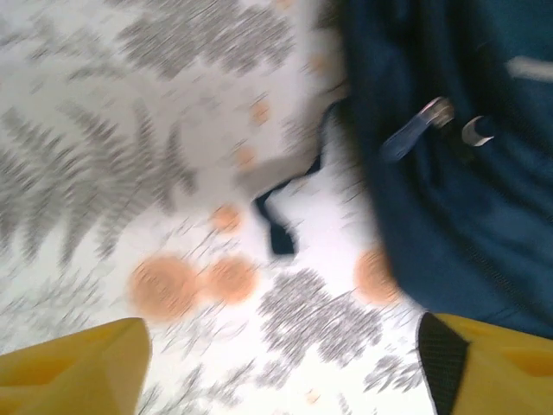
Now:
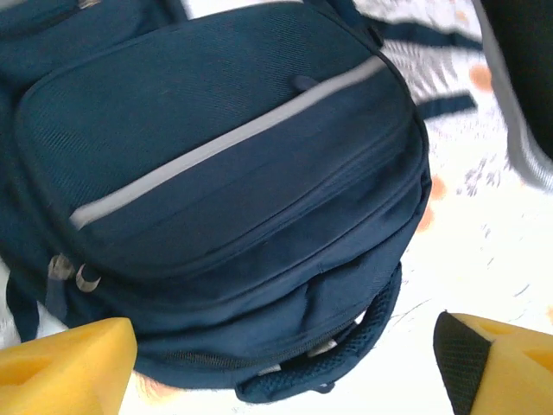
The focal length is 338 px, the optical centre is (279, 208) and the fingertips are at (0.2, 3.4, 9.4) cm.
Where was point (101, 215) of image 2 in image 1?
[543, 79]
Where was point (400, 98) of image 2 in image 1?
out of view
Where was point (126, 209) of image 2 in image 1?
out of view
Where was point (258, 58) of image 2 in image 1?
out of view
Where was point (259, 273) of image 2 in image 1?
out of view
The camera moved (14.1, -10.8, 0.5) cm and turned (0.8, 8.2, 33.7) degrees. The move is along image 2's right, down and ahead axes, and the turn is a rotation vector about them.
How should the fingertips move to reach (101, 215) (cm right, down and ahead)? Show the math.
Same point in image 1: (543, 79)
Lens distortion: small
Corrected for the turn = (543, 79) rotated by (-0.8, -8.2, -33.7) degrees = (372, -8)
Shift in x = 372 - 101 = 271 px
Pixels from centre = 372 - 279 = 93 px
Depth = (focal length × move right - pixels from centre × move ahead) / shift = (338 × 14.1 - 93 × 0.5) / 271 = (4765.8 - 46.5) / 271 = 4719.3 / 271 = 17.4 cm
Right of the camera = (x - centre x) × depth / focal length = (101 - 279) × 17.4 / 338 = -9.2 cm
Down from the camera = (y - centre y) × depth / focal length = (215 - 208) × 17.4 / 338 = 0.4 cm
From the fingertips = (right, down, depth) - fingertips = (-9.2, 0.4, 17.4) - (0.2, 3.4, 9.4) = (-9.4, -3.0, 8.0) cm
Would the fingertips close on that exact spot? no
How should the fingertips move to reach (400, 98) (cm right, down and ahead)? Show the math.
Same point in image 1: out of view, so can't triangulate
Depth by eye ≈ 23.1 cm
Right of the camera = (x - centre x) × depth / focal length = (400 - 279) × 23.1 / 338 = 8.3 cm
Down from the camera = (y - centre y) × depth / focal length = (98 - 208) × 23.1 / 338 = -7.5 cm
From the fingertips = (right, down, depth) - fingertips = (8.3, -7.5, 23.1) - (0.2, 3.4, 9.4) = (8.1, -10.9, 13.7) cm
Would the fingertips close on that exact spot? no
